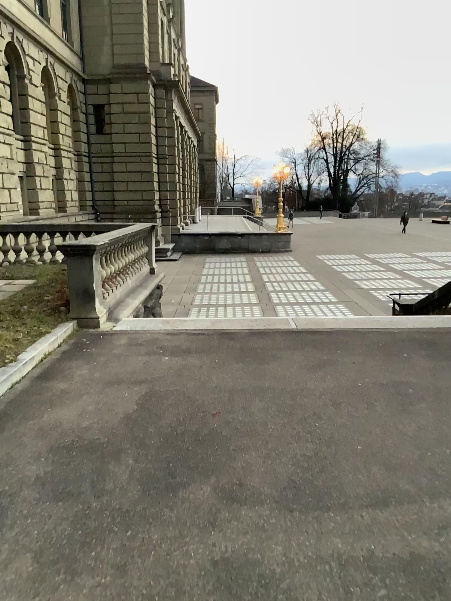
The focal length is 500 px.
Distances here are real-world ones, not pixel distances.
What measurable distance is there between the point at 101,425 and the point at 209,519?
134cm

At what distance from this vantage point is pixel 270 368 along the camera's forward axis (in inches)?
187

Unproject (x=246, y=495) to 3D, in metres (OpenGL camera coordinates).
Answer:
(0.12, -1.10, -2.71)

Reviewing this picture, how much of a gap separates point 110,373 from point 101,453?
1466 millimetres

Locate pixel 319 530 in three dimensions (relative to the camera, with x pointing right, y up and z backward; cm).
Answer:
(46, -116, -243)

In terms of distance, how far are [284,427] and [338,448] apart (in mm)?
441

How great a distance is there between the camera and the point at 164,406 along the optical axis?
3889mm

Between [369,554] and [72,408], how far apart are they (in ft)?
7.93

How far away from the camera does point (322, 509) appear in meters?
2.59

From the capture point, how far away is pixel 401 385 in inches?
169

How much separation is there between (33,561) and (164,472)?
0.89 meters

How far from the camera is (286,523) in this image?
2482mm

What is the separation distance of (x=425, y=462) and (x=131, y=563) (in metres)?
1.85

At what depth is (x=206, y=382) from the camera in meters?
4.38

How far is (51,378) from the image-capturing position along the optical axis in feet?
14.5

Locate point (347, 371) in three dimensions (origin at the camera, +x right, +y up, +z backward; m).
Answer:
(1.15, -0.72, -4.66)

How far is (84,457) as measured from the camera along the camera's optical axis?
3109 millimetres

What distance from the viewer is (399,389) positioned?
418 cm
